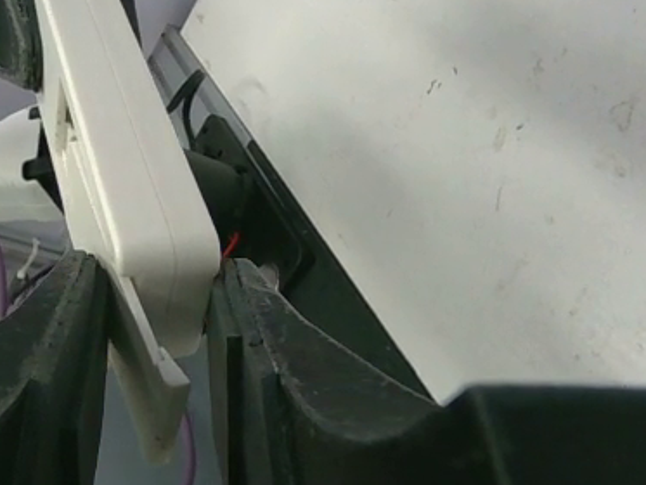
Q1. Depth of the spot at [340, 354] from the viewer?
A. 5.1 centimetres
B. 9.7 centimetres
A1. B.

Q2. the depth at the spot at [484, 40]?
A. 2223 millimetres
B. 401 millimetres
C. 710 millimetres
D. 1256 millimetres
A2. B.

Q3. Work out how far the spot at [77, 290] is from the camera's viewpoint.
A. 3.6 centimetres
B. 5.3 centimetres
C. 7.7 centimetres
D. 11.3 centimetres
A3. D.

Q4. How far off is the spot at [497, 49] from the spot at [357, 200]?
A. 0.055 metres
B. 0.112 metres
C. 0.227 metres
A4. B.

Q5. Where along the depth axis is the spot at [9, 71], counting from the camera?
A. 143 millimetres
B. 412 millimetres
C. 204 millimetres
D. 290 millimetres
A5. C.

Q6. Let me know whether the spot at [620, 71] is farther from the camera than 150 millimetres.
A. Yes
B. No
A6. A.

